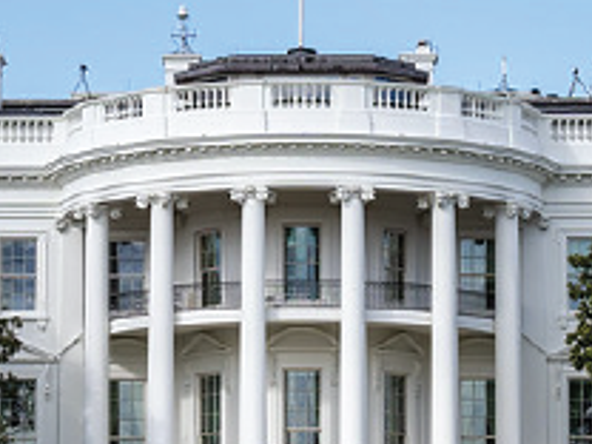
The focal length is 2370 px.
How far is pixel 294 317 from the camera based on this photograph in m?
51.7

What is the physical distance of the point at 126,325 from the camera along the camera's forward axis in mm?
53288

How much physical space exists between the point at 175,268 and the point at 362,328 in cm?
591

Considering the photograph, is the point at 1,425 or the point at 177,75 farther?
the point at 177,75

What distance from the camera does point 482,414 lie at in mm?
55339

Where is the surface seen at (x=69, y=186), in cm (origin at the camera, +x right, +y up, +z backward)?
(-522, 82, -5464)

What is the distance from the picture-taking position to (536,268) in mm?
55422

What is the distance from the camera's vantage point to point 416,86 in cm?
5249

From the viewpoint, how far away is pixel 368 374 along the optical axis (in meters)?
53.8

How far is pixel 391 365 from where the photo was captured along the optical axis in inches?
2133

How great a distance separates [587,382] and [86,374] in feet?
38.8

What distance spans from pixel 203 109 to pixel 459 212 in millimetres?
6989

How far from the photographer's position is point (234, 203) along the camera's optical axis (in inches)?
2111

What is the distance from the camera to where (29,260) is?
5613 centimetres

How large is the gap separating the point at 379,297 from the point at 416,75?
20.6ft

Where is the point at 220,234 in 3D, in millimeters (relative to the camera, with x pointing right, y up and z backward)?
(-1725, -293, -54118)

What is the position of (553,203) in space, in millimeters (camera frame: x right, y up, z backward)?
(6080, 437, -55900)

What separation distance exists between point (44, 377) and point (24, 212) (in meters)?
3.96

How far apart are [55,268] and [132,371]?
302cm
